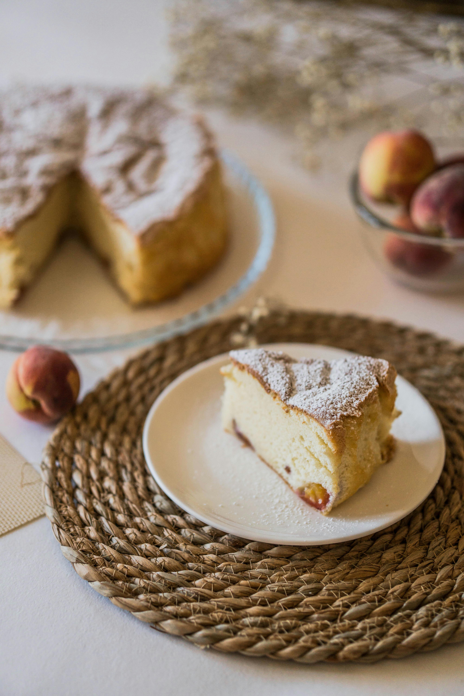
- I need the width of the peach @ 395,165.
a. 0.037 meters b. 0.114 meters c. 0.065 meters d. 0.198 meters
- c.
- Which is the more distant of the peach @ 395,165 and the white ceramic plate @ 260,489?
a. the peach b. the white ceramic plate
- a.
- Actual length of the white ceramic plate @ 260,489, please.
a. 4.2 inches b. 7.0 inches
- b.
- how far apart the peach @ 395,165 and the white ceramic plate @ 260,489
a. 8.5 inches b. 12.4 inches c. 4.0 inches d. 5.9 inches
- b.
